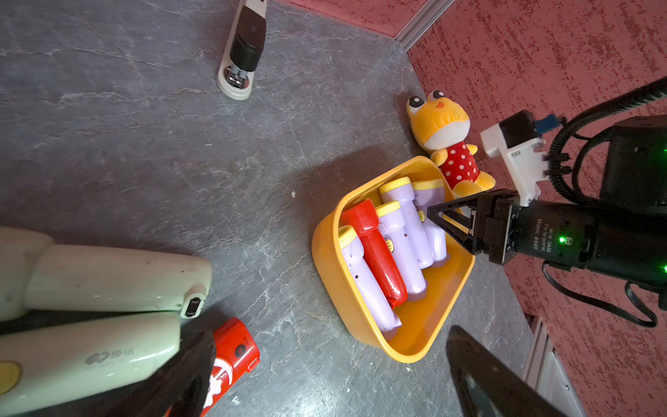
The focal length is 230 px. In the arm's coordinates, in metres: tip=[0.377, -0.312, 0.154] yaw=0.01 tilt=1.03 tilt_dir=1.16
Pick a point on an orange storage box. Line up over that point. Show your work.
Orange storage box: at (422, 316)
Spot straight below the gripper: (249, 331)
Error right in the image ≈ 0.195 m
Error up in the image ≈ 0.012 m
Image right, in the arm's axes = (cos(yaw), sin(yaw)) = (cos(0.01), sin(0.01)) = (1.000, 0.010)
Image up, in the arm's axes = (-sin(yaw), cos(yaw)) = (-0.010, 1.000)
Move = error right * image right + error up * image up = 0.195 * (1.000, 0.010) + 0.012 * (-0.010, 1.000) = (0.195, 0.014) m
Target = tip + move = (0.377, -0.312) + (0.195, 0.014) = (0.572, -0.298) m
Length of the move = sqrt(0.195^2 + 0.014^2) = 0.196 m
Already lined up (within 0.02 m)? 0.196 >= 0.02, so no
